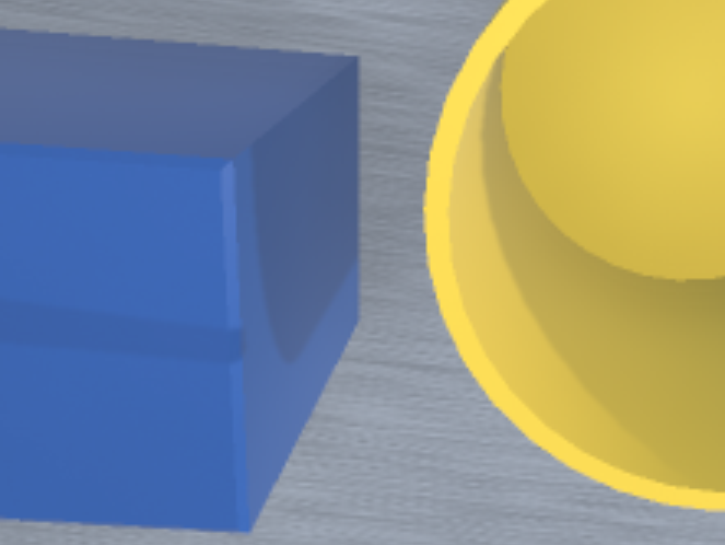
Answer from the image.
> Depth comparison between the spot at x=362, y=323 and the spot at x=106, y=277: which is farther?
the spot at x=362, y=323
> farther from camera: the spot at x=706, y=182 or the spot at x=434, y=185?
the spot at x=706, y=182
> Depth reading at the spot at x=398, y=188?
9.1 inches
> Say the depth of the spot at x=572, y=165.
8.6 inches
> What distance separates the spot at x=424, y=70 from the camera?
8.7 inches
